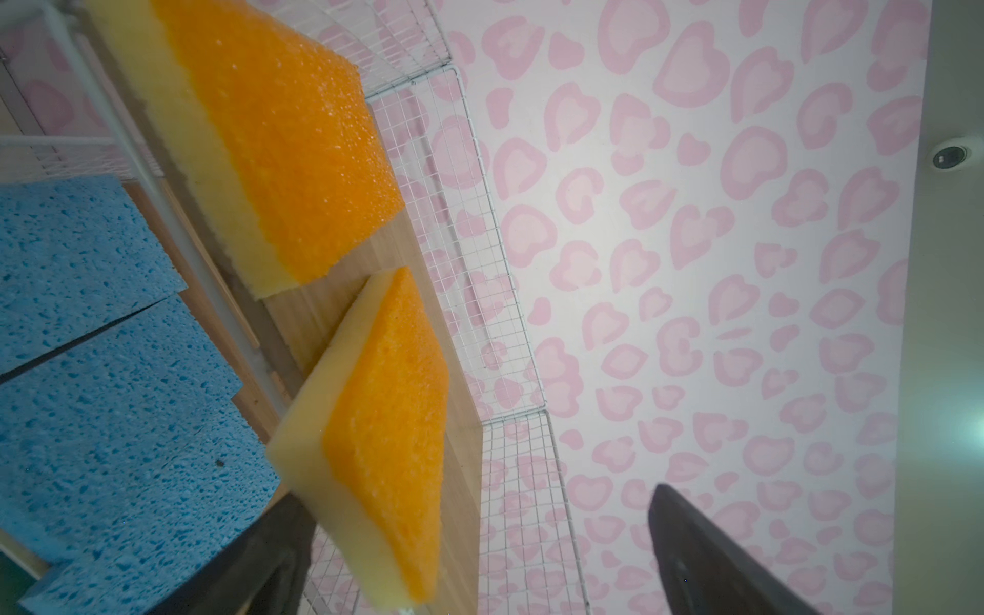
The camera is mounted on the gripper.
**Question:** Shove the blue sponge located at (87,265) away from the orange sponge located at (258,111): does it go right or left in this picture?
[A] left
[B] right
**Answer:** A

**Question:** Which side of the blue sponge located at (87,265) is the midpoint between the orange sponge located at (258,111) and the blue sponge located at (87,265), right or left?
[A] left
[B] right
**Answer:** B

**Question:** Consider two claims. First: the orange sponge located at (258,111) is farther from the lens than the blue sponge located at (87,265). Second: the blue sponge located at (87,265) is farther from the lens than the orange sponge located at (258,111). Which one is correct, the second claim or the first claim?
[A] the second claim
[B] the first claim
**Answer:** A

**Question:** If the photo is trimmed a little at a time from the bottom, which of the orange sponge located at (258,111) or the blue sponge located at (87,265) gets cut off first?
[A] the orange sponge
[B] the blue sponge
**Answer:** B

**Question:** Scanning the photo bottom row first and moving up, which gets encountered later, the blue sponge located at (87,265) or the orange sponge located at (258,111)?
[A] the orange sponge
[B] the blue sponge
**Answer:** A

